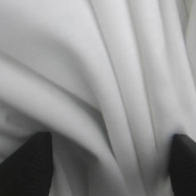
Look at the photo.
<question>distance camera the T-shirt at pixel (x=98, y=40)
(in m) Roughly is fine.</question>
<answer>Roughly 0.11 metres</answer>
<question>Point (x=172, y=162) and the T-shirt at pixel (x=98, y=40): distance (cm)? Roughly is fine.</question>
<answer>Roughly 6 centimetres</answer>
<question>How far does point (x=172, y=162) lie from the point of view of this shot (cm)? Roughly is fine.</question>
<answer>Roughly 12 centimetres</answer>
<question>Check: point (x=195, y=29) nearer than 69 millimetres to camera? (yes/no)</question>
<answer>No</answer>
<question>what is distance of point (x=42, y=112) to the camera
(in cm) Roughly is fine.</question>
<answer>Roughly 12 centimetres</answer>
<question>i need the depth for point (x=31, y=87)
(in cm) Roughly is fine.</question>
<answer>Roughly 12 centimetres</answer>
